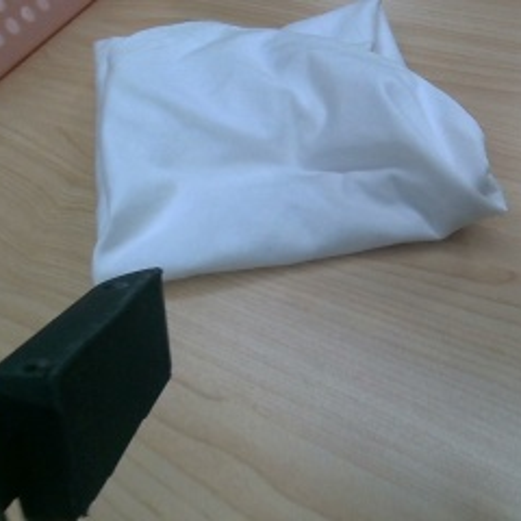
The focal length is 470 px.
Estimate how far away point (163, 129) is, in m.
0.230
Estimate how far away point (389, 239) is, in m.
0.205
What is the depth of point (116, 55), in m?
0.255
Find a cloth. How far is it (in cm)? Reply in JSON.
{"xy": [274, 140], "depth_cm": 21.9}
